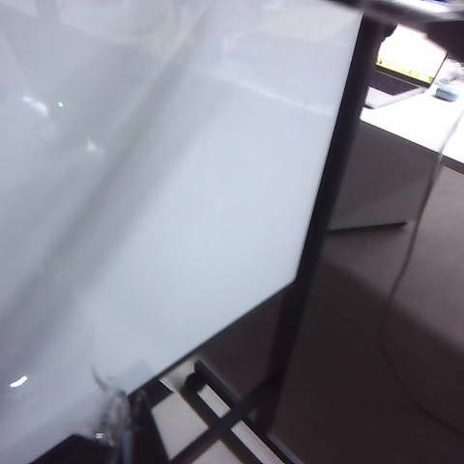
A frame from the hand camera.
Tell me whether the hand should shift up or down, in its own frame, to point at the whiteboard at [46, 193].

down

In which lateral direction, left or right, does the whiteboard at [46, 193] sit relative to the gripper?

left

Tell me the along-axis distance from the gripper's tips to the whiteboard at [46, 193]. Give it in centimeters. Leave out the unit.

26.7

